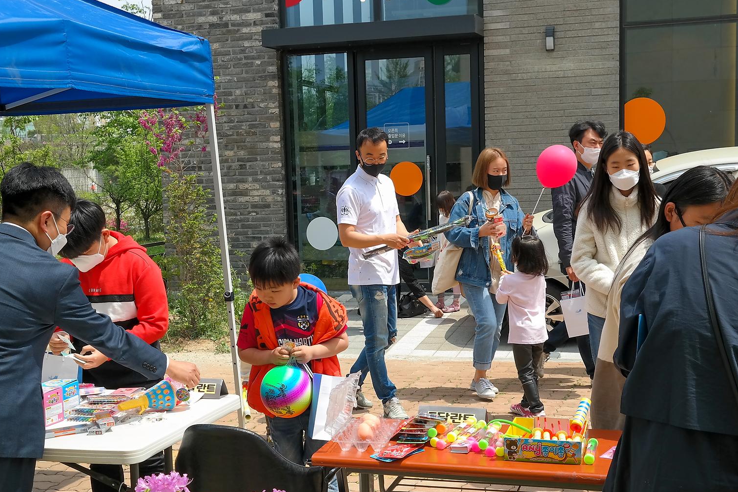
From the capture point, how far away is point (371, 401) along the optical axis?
6.69 metres

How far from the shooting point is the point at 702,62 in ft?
32.7

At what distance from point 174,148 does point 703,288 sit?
352 inches

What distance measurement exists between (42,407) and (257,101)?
850 centimetres

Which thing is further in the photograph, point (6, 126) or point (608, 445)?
point (6, 126)

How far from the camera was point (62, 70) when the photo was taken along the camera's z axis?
3943mm

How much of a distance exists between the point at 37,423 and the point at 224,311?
6579mm

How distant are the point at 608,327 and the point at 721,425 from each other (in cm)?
152

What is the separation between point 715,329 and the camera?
6.58 feet

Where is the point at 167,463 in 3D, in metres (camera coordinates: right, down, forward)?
(-0.85, 0.92, 3.64)

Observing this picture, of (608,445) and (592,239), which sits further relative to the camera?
(592,239)

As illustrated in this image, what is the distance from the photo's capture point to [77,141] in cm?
2686

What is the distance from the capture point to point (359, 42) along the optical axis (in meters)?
10.7

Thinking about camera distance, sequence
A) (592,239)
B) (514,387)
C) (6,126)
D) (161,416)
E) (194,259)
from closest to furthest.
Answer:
(161,416) < (592,239) < (514,387) < (194,259) < (6,126)

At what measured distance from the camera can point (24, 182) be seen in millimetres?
3071

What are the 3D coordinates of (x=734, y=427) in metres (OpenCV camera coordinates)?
(0.84, 0.42, 1.99)

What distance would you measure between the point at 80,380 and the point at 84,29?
166 centimetres

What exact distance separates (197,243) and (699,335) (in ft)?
26.5

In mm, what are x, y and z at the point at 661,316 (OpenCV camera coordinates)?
(700, 169, 2083)

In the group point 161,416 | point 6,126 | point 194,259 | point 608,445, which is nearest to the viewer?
point 608,445

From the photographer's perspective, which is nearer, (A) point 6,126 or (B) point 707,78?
(B) point 707,78

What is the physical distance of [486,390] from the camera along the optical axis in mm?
6615

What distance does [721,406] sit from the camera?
1997 millimetres
